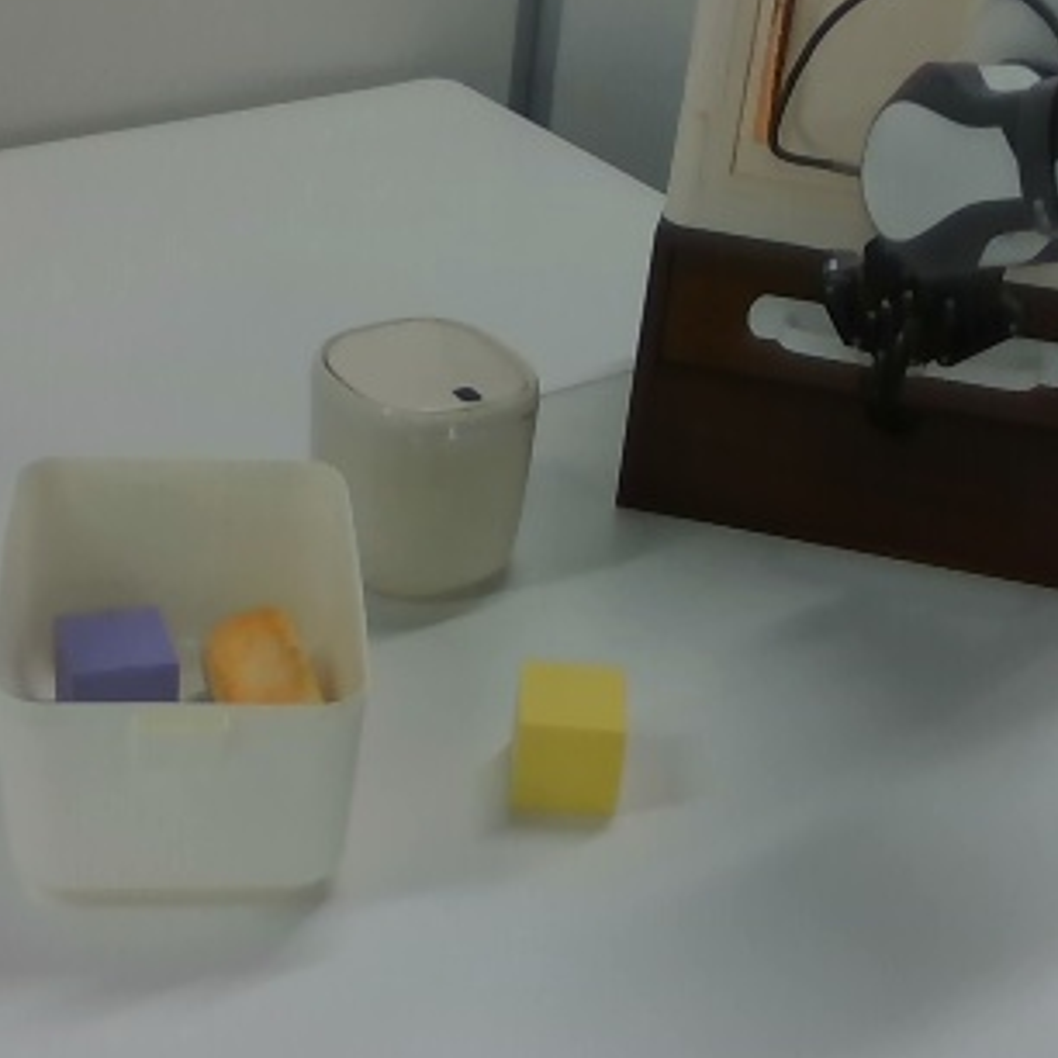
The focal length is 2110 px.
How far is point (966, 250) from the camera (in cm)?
98.5
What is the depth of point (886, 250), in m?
1.21
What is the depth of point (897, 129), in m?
0.99
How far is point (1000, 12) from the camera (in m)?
1.05
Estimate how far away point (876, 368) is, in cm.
128.6
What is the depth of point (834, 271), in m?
1.23
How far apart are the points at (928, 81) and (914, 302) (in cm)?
25.3
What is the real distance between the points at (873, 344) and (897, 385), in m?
0.04
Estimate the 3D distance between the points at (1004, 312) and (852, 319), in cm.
8.8
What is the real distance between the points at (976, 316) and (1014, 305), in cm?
2.9
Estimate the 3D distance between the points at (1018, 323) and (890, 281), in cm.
8.1
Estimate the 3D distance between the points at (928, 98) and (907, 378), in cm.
33.6
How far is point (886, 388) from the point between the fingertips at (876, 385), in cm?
1.2
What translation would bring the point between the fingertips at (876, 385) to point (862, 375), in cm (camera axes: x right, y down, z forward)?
-1.1, -0.5, -1.5
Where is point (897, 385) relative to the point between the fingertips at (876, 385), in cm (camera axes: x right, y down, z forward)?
0.9, 0.2, -1.8
